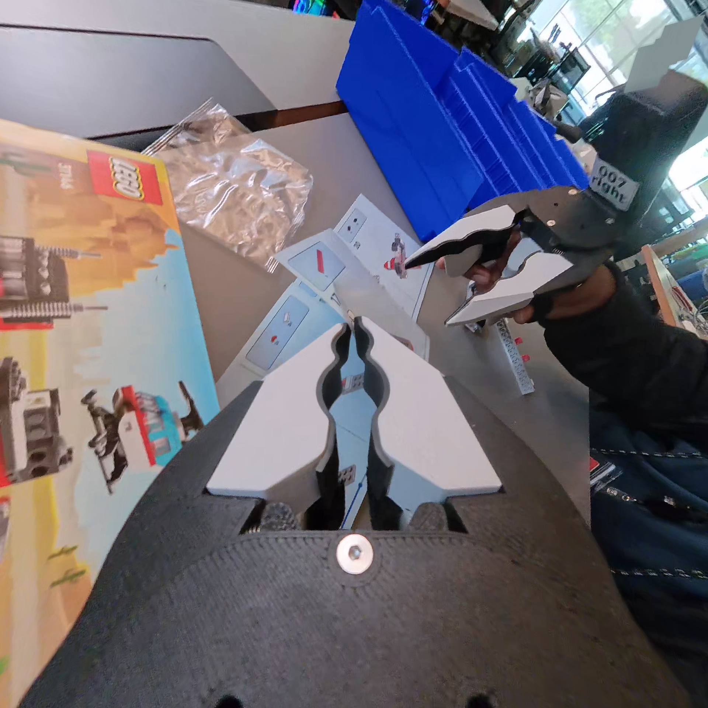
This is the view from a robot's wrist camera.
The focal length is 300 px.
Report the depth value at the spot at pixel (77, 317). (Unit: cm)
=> Depth: 12.8 cm.
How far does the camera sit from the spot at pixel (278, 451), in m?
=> Somewhere near 0.073 m.
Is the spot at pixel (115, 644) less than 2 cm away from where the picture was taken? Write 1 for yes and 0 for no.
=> 0
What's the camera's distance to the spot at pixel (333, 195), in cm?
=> Depth: 33.3 cm.
